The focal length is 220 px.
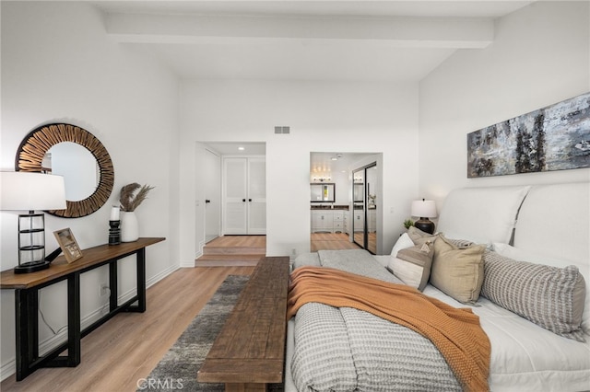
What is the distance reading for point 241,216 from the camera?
553 cm

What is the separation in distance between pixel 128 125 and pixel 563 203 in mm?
4070

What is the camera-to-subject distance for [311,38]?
2.32 metres

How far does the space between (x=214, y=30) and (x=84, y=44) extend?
1.20 meters

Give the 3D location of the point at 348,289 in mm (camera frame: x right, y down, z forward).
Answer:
(341, 601, 1397)

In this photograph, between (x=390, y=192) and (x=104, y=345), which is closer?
(x=104, y=345)

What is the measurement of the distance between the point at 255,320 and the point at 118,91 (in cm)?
284

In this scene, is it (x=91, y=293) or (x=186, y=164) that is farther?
(x=186, y=164)

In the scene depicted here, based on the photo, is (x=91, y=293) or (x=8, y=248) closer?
(x=8, y=248)

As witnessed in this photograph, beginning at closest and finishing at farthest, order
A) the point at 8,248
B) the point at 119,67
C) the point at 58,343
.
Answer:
the point at 8,248, the point at 58,343, the point at 119,67

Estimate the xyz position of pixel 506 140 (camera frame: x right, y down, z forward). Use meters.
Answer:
(2.06, -0.54, 2.12)

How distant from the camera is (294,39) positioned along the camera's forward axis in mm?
2336

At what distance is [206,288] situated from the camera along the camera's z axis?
9.43 feet

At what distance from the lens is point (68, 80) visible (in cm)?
188

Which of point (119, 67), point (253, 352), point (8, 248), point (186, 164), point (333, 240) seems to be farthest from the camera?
point (333, 240)

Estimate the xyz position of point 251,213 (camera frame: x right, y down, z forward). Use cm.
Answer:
(-112, 46, 554)

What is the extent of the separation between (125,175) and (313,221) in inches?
204

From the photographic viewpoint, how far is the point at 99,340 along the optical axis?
1854 millimetres

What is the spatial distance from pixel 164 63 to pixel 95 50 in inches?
47.0

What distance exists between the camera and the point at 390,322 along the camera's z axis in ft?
3.68

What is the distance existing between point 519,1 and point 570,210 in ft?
6.58

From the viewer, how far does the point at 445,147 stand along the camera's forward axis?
119 inches

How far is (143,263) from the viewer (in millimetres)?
2336
